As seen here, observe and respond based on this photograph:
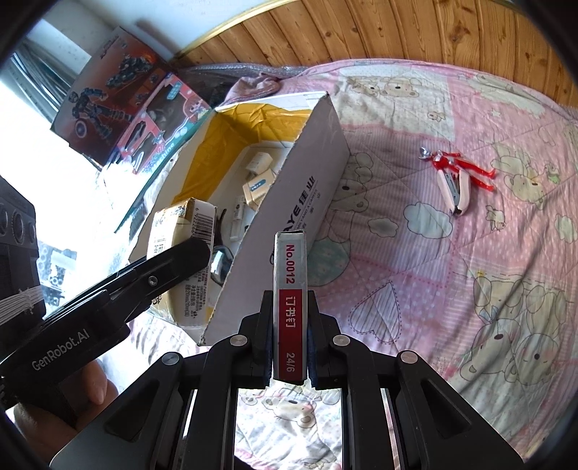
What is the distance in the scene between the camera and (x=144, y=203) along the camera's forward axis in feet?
1.79

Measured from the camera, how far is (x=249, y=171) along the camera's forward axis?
401 millimetres

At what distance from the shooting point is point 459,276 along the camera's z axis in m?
0.20

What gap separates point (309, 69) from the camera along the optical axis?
0.47 metres

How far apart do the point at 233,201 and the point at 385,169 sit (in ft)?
0.86

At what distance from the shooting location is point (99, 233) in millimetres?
653

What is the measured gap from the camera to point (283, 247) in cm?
9.9

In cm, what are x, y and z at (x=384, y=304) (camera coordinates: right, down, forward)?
(11.4, 7.5, 23.3)

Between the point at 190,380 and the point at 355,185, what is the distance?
1.010ft

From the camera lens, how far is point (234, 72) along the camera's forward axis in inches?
21.07

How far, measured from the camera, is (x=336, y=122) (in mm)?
258

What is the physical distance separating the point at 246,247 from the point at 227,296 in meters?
0.05

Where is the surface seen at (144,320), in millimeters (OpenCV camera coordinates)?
(-327, 187, 414)

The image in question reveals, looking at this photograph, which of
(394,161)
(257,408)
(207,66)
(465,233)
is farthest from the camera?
(207,66)

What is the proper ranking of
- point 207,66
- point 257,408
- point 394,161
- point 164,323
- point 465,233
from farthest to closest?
point 207,66
point 164,323
point 394,161
point 257,408
point 465,233

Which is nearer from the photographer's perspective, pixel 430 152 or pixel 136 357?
pixel 430 152

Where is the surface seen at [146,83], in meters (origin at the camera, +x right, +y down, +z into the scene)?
(-0.487, -0.545, 0.517)

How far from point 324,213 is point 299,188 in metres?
0.08

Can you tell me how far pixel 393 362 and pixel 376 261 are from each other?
0.20m

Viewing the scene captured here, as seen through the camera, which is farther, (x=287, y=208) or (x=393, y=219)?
(x=393, y=219)

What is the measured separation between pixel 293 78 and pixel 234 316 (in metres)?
0.60

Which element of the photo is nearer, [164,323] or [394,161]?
[394,161]

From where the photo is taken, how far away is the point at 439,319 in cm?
19.6
